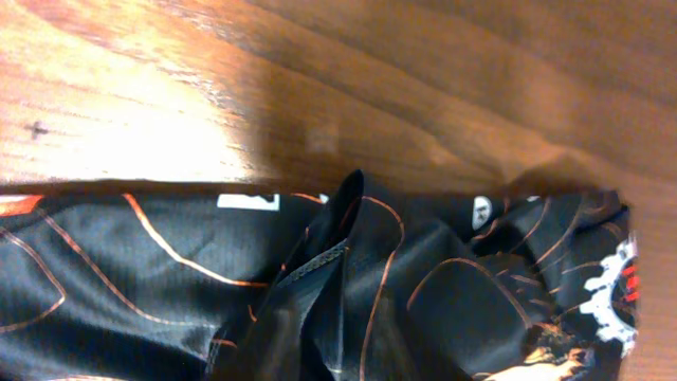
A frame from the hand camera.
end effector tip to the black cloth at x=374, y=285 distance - 2 cm
